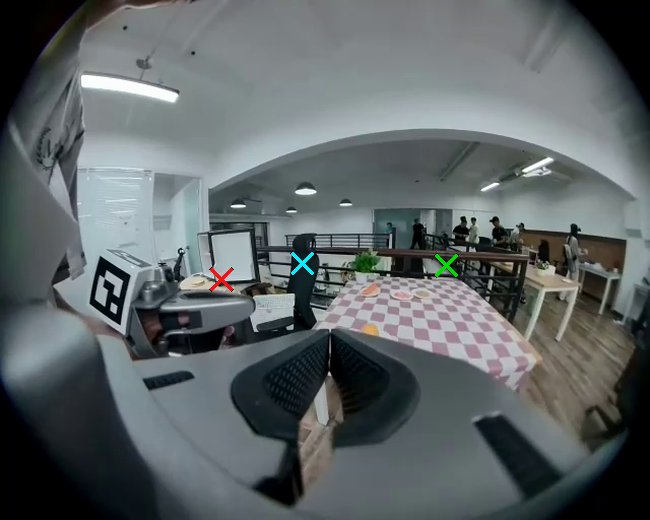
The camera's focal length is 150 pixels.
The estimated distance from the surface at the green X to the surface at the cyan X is 4.41m.
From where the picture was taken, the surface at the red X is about 1.12m away.
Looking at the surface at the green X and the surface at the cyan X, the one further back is the surface at the green X.
